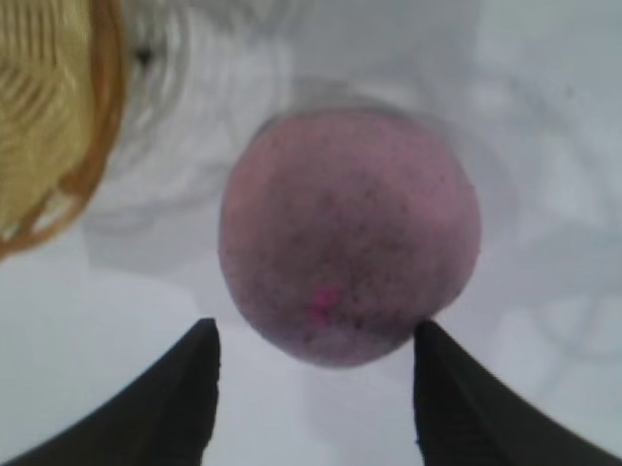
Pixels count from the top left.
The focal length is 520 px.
**Question:** Depth of pixel x=605, y=179 from the viewer? (in cm)
**Answer:** 13.0 centimeters

**Question:** What's the distance to pixel x=536, y=9 from the camera position? (in cm)
**Answer:** 11.4 centimeters

**Question:** In this picture, how far from the camera is pixel x=315, y=221? (in cm)
**Answer:** 10.9 centimeters

